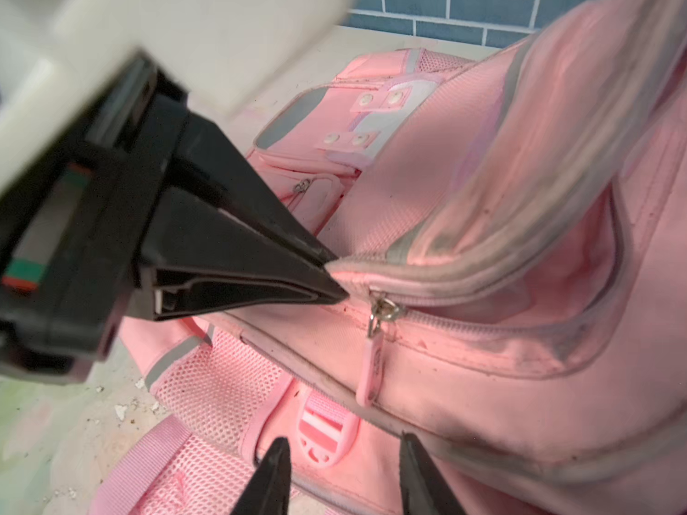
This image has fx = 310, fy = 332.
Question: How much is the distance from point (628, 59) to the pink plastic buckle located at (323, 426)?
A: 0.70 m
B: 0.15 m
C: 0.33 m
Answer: B

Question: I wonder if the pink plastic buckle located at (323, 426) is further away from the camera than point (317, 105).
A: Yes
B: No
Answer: B

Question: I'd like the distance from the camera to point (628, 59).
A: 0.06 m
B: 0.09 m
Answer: B

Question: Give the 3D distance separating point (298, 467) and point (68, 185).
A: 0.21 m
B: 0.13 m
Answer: B

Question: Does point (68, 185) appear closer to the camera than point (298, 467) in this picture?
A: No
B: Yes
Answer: B

